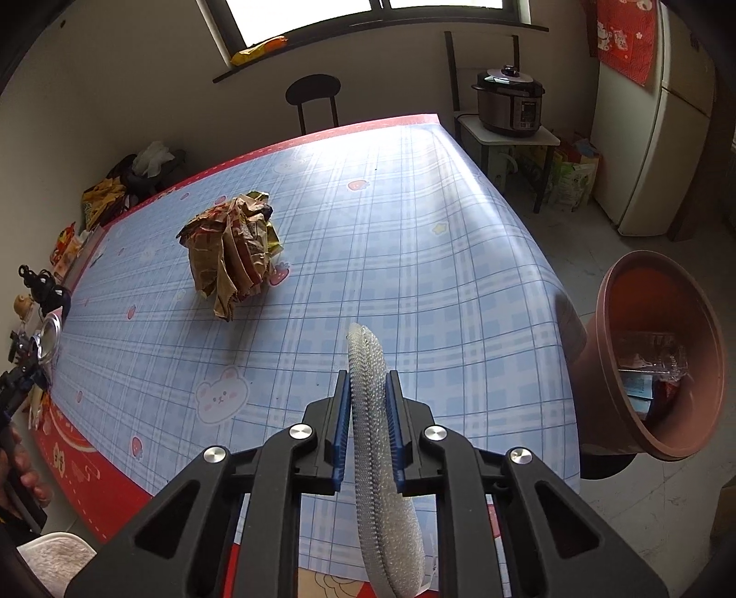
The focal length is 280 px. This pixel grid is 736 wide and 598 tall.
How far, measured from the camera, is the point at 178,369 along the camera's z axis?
26.0 cm

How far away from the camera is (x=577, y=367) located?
0.903 feet

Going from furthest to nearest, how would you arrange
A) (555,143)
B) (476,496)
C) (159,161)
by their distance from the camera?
(159,161)
(555,143)
(476,496)

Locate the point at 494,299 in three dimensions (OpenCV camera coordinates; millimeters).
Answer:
(93, -5, 190)

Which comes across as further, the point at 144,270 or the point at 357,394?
the point at 144,270

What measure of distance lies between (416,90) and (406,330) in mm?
1305

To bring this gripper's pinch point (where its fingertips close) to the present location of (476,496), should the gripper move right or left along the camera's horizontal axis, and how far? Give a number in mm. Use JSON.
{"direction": "right", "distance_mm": 23}

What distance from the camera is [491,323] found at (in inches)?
7.25

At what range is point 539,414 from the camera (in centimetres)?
13.4

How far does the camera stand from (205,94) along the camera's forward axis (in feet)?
2.911

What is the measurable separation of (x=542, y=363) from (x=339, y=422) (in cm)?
13.2

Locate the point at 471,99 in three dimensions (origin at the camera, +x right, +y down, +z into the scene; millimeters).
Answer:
(508, -1000, 1033)

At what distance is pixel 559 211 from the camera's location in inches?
45.61

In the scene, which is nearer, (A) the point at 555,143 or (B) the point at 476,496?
(B) the point at 476,496

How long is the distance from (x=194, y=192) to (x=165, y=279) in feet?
0.877

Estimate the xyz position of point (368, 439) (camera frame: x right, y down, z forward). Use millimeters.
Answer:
(1, 50, 98)

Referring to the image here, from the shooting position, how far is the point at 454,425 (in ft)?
0.543

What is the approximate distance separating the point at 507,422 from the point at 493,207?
0.623ft

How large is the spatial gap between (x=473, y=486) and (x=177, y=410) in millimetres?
293

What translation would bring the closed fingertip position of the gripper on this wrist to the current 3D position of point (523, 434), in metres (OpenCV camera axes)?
(0.090, 0.038, 0.005)

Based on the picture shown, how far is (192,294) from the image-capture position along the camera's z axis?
0.319 m

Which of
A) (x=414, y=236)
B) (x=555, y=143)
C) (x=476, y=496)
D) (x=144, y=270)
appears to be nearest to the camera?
(x=476, y=496)

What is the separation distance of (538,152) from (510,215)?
1.222 meters

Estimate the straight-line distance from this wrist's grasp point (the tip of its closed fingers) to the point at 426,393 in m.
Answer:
0.076

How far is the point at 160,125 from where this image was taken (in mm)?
942

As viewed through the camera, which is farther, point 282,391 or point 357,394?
point 282,391

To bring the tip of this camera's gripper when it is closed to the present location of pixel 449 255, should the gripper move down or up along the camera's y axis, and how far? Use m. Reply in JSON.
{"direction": "up", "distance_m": 0.081}
